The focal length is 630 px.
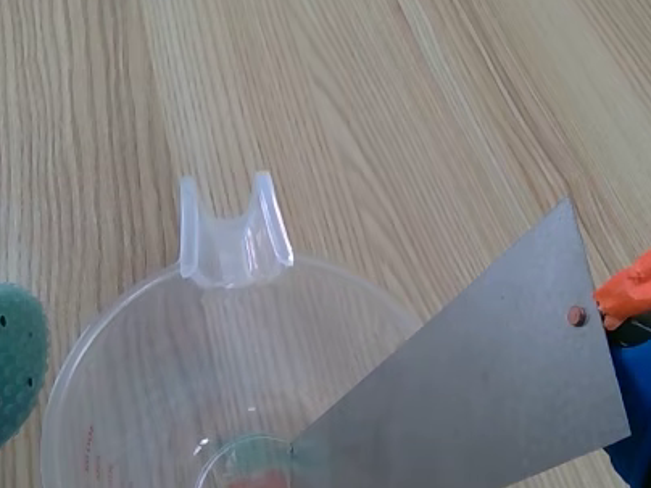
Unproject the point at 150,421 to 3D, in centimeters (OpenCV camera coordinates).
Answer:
(-6.2, 6.3, 22.3)

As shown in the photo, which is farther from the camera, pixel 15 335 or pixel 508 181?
pixel 508 181

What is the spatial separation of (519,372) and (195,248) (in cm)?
10.6

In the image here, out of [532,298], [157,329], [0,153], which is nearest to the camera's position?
[532,298]

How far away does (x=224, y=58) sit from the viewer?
33.3cm

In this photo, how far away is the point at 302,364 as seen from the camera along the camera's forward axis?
247 mm

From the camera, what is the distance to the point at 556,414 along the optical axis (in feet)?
0.298

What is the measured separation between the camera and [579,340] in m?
0.088

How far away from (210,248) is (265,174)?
113 mm

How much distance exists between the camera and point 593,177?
308 millimetres

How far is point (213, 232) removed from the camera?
0.612 ft

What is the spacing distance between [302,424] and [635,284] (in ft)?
0.546

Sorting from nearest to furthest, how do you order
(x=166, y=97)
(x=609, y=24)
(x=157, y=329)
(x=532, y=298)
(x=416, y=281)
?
(x=532, y=298)
(x=157, y=329)
(x=416, y=281)
(x=166, y=97)
(x=609, y=24)

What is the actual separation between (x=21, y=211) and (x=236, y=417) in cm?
13.1

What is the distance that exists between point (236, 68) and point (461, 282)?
159 millimetres

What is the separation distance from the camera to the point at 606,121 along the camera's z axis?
1.080 feet

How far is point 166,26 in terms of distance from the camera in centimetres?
34.3

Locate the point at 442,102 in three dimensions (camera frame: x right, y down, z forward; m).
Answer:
(0.060, -0.072, 0.328)

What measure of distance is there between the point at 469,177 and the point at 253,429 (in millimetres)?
156

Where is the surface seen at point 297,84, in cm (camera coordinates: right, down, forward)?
(-1.4, -8.0, 32.7)

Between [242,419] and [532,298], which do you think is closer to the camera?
[532,298]

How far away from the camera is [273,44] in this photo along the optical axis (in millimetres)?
341

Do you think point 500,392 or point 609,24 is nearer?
point 500,392
